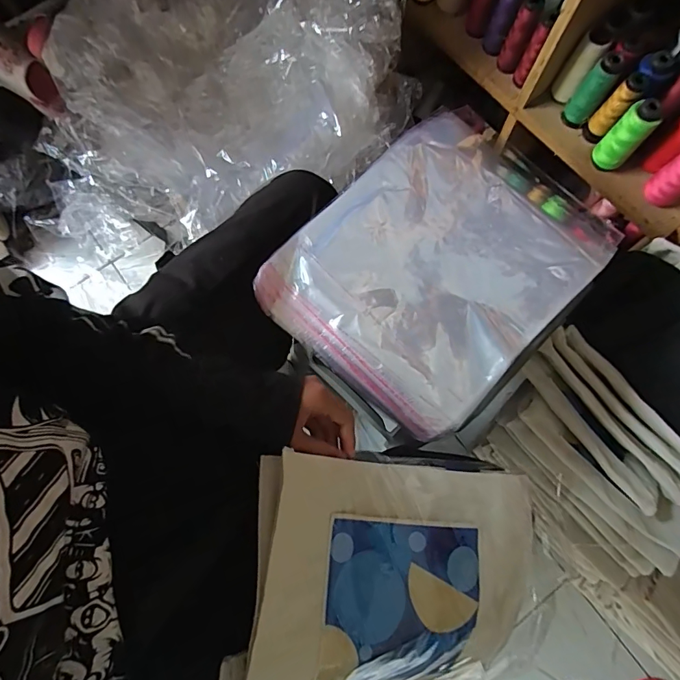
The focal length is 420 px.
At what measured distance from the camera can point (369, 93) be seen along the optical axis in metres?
0.691

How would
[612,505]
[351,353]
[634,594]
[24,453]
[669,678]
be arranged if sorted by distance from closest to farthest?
[24,453] → [351,353] → [612,505] → [634,594] → [669,678]

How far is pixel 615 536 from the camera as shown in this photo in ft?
2.027

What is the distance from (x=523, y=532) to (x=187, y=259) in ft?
1.523

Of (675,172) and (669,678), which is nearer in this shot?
(675,172)

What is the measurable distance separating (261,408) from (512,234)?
36.5 cm

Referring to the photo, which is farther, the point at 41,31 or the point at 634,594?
the point at 41,31

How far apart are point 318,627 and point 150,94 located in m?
0.784

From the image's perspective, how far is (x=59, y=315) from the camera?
342 mm

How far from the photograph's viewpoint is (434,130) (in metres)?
0.555

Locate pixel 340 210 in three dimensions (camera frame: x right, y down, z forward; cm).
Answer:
(0.1, -15.9, 51.9)

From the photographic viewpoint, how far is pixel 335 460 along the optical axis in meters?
0.402

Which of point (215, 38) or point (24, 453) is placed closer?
point (24, 453)

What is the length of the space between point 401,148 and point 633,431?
0.527m

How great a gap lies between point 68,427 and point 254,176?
0.473 meters

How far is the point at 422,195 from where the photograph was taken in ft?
1.721

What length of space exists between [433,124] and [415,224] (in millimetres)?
147

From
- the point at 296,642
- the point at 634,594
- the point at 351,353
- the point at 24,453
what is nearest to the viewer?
the point at 24,453

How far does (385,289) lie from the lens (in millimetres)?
499

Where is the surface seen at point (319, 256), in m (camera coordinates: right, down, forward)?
(-0.025, -0.100, 0.507)

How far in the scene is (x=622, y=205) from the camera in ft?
2.286

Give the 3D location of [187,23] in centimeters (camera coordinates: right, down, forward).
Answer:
(-28.0, -57.9, 77.3)

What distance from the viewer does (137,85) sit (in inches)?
27.07
